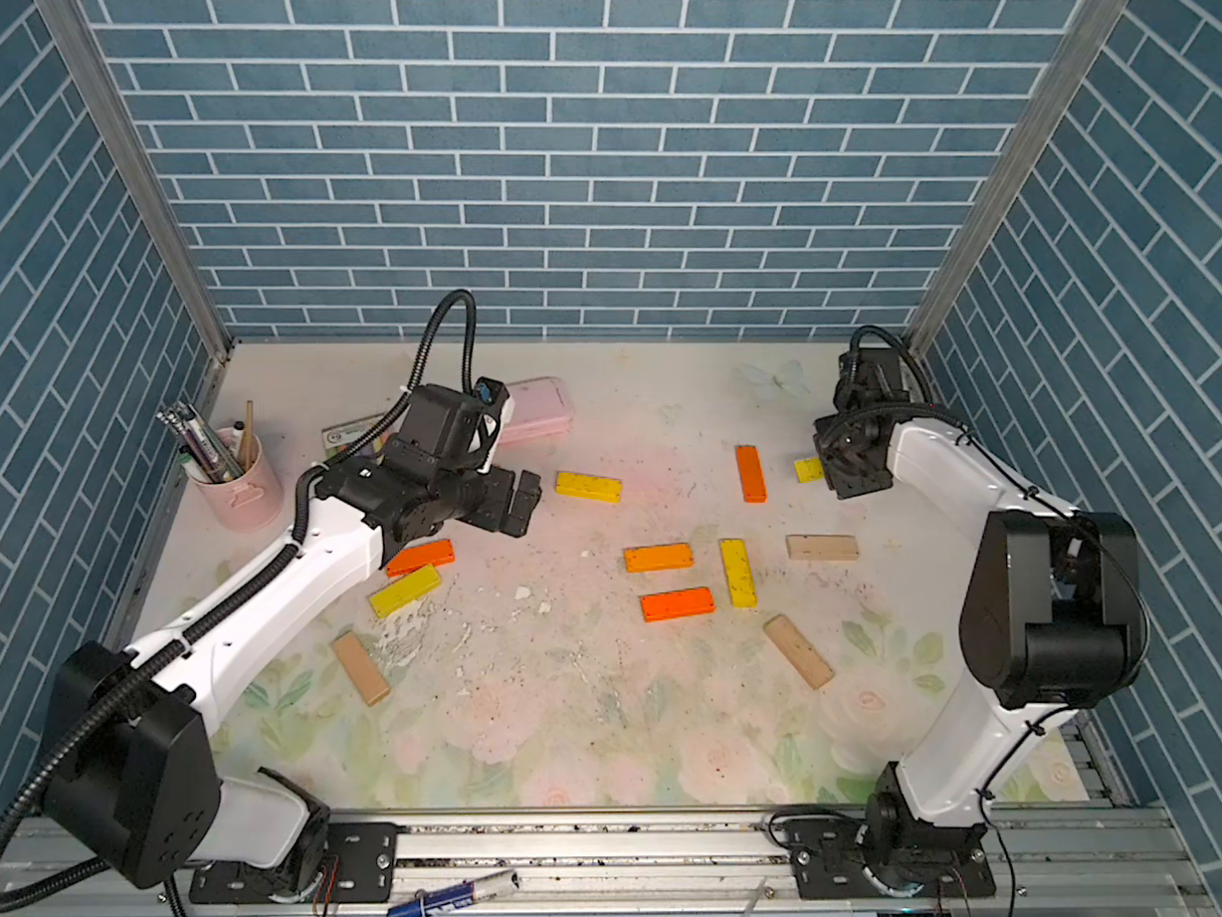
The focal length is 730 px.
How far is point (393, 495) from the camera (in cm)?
57.7
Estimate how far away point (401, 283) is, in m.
1.19
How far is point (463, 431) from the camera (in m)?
0.65
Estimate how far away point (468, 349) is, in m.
0.73
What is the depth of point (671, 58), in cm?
90.6
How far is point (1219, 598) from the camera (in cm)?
72.0
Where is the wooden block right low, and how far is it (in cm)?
(811, 667), 88.4 cm
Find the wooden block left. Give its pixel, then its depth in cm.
(366, 678), 87.7 cm
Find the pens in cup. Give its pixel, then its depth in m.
(213, 458), 0.943 m
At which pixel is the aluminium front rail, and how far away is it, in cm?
(76, 889), 75.4 cm
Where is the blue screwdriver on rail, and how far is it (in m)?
(442, 899), 0.717 m
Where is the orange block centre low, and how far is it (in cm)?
(683, 601), 94.5 cm
